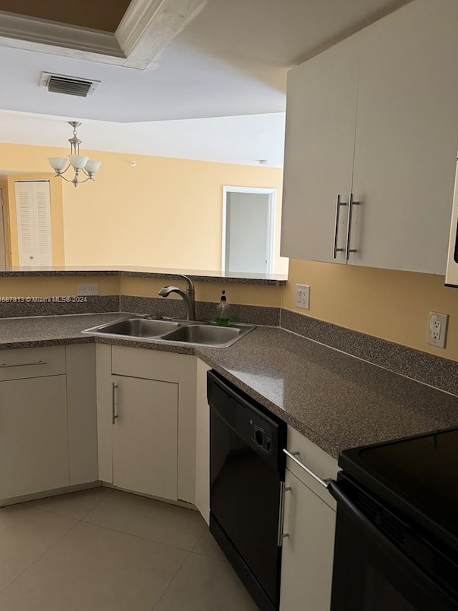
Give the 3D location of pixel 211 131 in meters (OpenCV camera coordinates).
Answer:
(-0.18, -1.81, 4.60)

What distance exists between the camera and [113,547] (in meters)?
2.04

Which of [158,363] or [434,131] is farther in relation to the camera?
[158,363]

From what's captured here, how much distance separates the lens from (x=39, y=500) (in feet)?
7.78

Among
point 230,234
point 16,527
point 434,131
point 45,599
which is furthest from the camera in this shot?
point 230,234

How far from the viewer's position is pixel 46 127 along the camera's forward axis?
4.57 meters

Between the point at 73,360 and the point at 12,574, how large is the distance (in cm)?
94

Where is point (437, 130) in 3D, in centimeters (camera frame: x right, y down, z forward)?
(56, -47, 118)

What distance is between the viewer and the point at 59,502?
236 cm

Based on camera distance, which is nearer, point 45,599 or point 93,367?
point 45,599

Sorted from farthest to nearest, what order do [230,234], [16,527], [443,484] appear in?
1. [230,234]
2. [16,527]
3. [443,484]

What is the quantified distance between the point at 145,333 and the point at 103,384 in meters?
0.48

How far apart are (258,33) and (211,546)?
216 centimetres

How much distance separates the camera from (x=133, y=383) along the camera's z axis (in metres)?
2.24

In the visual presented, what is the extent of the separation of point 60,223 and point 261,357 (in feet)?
15.6

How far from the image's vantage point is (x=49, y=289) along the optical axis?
2739mm

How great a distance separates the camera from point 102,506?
7.64ft

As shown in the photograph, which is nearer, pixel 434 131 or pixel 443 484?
pixel 443 484

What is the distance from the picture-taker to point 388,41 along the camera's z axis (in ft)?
4.31

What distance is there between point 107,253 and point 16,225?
4.18 feet

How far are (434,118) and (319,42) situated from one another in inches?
27.4

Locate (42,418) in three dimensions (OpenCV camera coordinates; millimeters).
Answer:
(-942, 571, 2252)

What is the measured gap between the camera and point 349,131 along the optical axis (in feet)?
4.91
